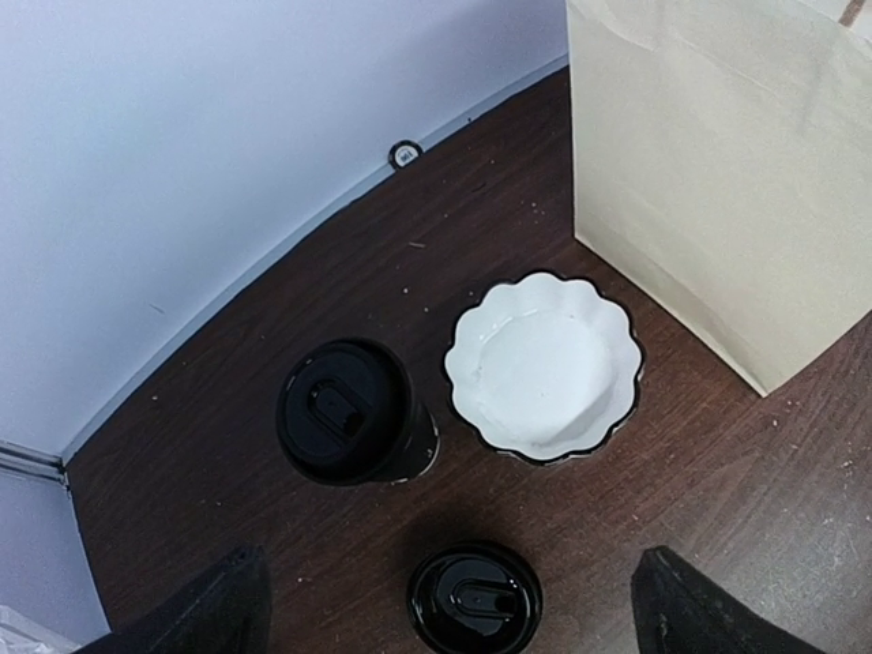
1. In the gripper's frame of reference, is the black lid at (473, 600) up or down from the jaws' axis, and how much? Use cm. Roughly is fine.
Down: 19 centimeters.
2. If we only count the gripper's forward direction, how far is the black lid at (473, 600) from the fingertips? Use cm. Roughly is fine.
12 centimeters.
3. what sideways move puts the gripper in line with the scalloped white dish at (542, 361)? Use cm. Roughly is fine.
Right: 7 centimeters.
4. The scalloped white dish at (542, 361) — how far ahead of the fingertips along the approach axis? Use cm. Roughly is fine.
24 centimeters.
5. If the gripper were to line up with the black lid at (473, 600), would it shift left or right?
Right.
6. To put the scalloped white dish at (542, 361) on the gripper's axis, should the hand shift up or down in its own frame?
Down.
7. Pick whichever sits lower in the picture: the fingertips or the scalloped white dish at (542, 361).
The fingertips.
